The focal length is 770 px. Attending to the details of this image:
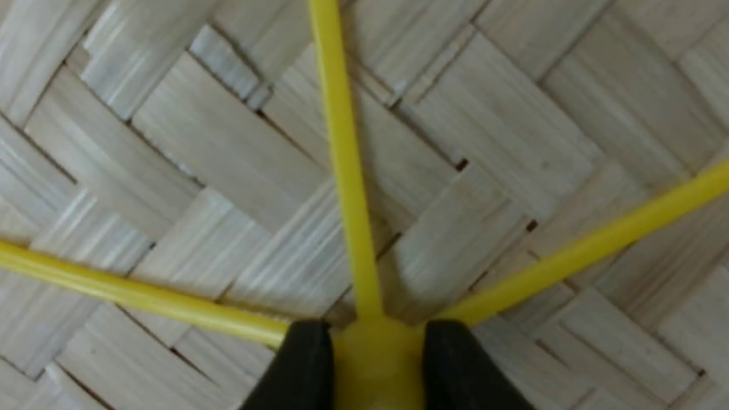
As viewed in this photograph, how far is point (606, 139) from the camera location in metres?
0.117

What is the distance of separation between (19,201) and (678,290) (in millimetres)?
109

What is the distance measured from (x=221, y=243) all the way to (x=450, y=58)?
0.047 m

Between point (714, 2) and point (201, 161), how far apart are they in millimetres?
79

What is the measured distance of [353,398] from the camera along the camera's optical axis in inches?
4.45

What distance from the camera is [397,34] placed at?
11.2 centimetres

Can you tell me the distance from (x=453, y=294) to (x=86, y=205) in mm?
62

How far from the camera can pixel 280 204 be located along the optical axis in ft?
0.399

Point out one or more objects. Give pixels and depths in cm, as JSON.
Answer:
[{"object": "yellow hub", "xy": [376, 396], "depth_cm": 11.2}]

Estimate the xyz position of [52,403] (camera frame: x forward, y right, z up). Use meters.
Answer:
(0.140, -0.057, -0.036)

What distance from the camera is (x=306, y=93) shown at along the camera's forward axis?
116mm

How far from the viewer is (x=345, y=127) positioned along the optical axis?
0.114 metres

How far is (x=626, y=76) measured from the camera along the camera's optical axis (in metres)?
0.113

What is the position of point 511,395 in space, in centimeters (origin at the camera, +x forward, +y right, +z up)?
(9.3, 1.7, -2.3)

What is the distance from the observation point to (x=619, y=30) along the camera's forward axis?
11.1 centimetres
